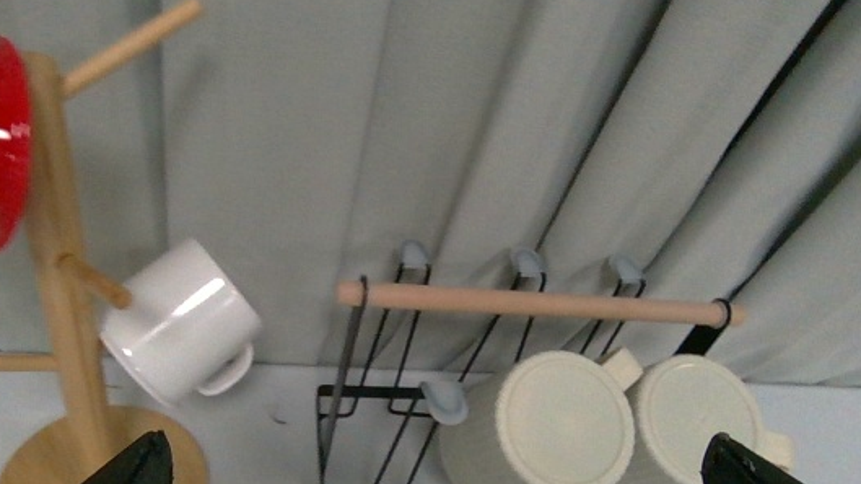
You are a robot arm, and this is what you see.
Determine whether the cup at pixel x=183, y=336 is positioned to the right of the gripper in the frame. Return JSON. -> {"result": false}
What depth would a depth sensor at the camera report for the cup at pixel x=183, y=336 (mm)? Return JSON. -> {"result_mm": 322}
